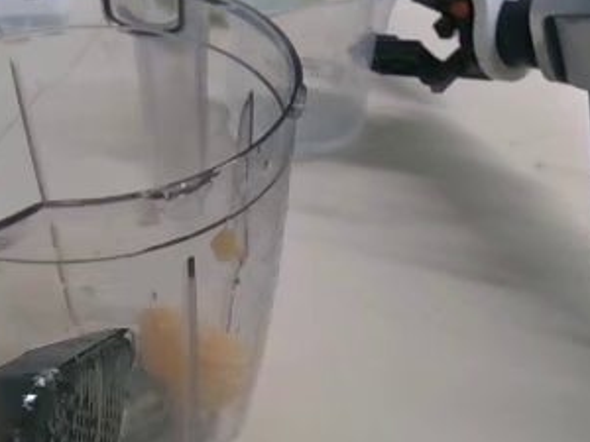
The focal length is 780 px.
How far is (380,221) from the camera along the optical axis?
450mm

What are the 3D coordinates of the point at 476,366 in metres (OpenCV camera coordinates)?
(0.088, 0.071, 0.371)

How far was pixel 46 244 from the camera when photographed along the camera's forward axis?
0.179 meters

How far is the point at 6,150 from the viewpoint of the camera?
0.921ft

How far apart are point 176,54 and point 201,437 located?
139 millimetres

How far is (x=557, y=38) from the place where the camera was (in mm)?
430

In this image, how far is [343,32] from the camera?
18.15 inches

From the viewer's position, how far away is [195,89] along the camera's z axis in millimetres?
277

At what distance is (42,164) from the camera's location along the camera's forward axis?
0.965ft

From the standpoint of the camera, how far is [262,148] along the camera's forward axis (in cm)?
20.0

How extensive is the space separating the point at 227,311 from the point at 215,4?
10.2 cm

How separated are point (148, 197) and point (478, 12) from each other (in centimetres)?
33.1

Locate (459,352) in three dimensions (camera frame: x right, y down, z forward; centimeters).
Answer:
(8.1, 6.5, 37.7)

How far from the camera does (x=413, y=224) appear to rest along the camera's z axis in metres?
0.449

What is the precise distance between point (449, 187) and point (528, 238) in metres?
0.060

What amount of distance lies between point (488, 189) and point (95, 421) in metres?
0.425

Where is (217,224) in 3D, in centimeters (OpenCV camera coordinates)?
(-2.0, 0.1, 20.1)
